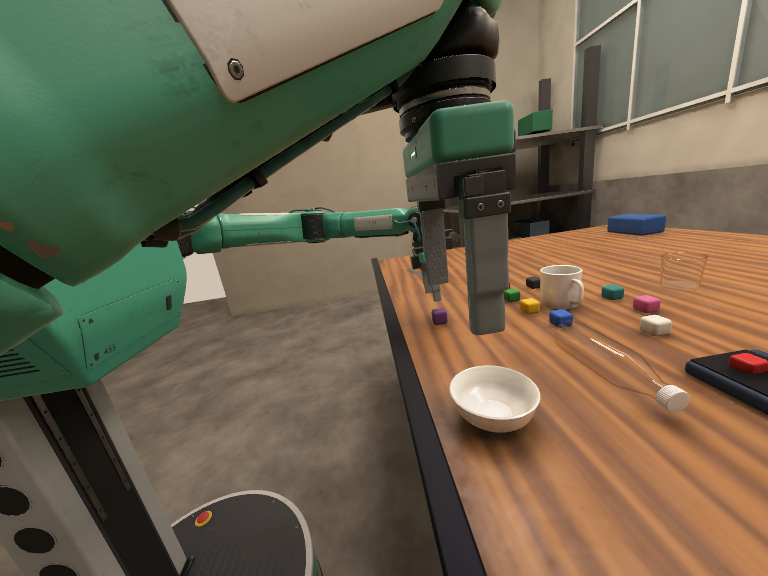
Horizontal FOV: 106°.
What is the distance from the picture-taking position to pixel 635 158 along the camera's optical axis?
237.7 centimetres

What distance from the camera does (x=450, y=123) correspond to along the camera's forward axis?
0.16 metres

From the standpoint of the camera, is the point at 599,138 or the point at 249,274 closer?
the point at 599,138

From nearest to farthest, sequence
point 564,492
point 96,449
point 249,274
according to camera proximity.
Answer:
point 564,492 < point 96,449 < point 249,274

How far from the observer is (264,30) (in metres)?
0.07

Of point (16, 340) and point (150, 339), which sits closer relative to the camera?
point (16, 340)

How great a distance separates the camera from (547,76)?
10.592 ft

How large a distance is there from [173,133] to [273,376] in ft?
7.86

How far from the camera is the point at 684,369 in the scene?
19.80 inches

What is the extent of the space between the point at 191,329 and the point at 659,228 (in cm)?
431.9

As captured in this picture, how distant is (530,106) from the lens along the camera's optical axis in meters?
3.41

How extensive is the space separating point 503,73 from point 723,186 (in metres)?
2.46

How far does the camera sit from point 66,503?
0.54 m

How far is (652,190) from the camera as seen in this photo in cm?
223.2

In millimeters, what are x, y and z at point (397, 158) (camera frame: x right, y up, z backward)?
(160, 1533, -3442)

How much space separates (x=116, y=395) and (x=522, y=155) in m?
4.69

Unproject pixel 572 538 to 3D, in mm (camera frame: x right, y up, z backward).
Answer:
(190, -252, -293)

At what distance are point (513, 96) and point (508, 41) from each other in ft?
1.78

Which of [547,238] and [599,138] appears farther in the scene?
[599,138]

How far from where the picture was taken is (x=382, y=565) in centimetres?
96.7

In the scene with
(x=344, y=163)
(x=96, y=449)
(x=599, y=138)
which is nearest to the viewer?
(x=96, y=449)

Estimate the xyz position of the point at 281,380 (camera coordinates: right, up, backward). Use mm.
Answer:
(-755, -682, -2143)

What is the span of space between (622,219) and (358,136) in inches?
108.17
